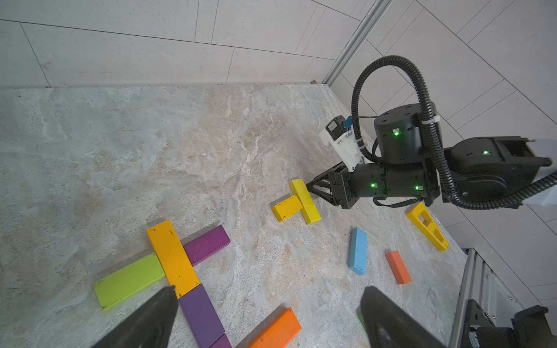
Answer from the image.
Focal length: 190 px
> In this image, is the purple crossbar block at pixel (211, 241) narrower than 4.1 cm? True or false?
True
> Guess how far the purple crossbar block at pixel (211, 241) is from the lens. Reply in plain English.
26.8 cm.
